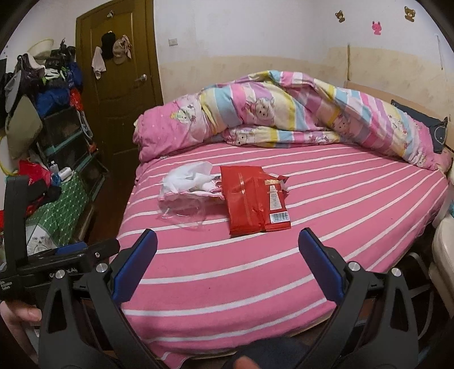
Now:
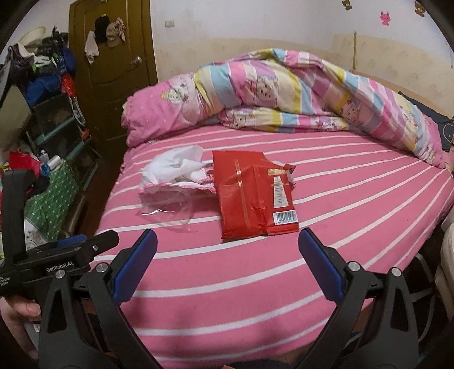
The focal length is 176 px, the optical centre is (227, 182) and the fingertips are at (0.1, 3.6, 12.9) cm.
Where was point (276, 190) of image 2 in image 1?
[271, 196]
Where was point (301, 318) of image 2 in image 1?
[296, 298]
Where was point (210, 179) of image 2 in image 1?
[219, 189]
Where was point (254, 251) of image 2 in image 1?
[256, 243]
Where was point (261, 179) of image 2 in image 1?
[259, 188]
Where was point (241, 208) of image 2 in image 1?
[244, 211]
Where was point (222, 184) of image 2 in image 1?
[229, 192]
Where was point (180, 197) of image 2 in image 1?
[196, 203]
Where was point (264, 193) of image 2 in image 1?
[262, 198]
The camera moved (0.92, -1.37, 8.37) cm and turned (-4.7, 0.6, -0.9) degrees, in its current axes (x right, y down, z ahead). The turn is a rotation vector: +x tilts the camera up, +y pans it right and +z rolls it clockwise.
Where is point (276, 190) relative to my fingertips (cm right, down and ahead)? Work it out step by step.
In image 1: (271, 196)
Lens distortion: small
With the camera's turn undone = (271, 196) rotated by (4.7, -0.6, 0.9) degrees = (269, 182)
Shift in y = 182 − 190 = -8 px, too small to triangulate
Depth ≈ 30.1 cm
Right of the camera = (x − centre x) × depth ÷ focal length = (276 − 227) × 30.1 ÷ 176 = 8.4 cm
Down from the camera = (y − centre y) × depth ÷ focal length = (190 − 182) × 30.1 ÷ 176 = 1.4 cm
From the fingertips = (right, down, depth) − fingertips = (8.4, 1.4, 30.1) − (0.1, 3.6, 12.9) = (8.3, -2.2, 17.2) cm
Between the fingers? no
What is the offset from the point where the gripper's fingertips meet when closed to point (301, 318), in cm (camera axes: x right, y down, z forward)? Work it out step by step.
In image 1: (296, 298)
Lens distortion: too large to triangulate
Depth ≈ 19.4 cm
Right of the camera ≈ 11.4 cm
Down from the camera ≈ 21.1 cm
From the fingertips = (right, down, depth) − fingertips = (11.4, 21.1, 19.4) − (0.1, 3.6, 12.9) = (11.3, 17.5, 6.5) cm
Between the fingers? no
